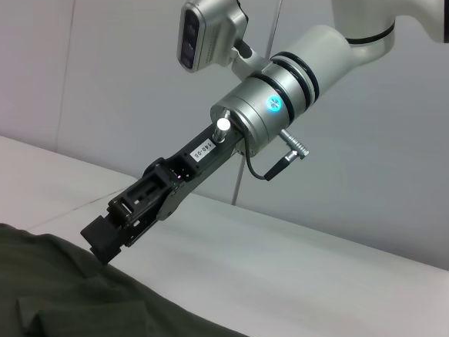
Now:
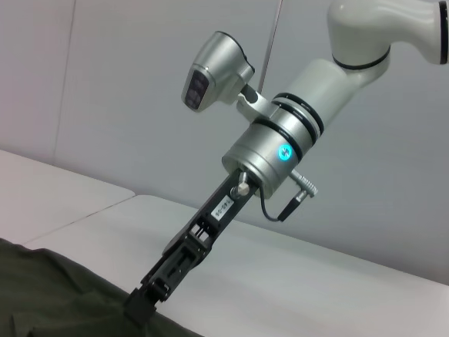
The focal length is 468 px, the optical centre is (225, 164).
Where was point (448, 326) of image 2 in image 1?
out of view
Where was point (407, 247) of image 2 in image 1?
[408, 235]
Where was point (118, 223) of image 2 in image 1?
hidden
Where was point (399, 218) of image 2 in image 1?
[401, 206]
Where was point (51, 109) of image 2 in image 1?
[53, 96]
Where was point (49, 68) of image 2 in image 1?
[51, 54]
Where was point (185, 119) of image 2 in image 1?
[187, 106]
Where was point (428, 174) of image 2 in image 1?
[431, 162]
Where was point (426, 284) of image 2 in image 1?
[427, 271]
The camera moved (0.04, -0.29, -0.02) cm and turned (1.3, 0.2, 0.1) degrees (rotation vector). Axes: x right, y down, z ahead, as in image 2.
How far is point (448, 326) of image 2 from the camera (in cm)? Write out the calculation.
Match in image 1: out of view, so can't triangulate
Depth by eye: about 60.2 cm
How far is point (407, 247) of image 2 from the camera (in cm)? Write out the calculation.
Match in image 1: (408, 235)
Lens distortion: small
Corrected for the turn = (408, 235) rotated by (-1.3, -0.2, -0.1) degrees = (407, 245)
Disparity in y = 245 - 247 = -2 px, too small to triangulate
Depth by eye: about 77.7 cm
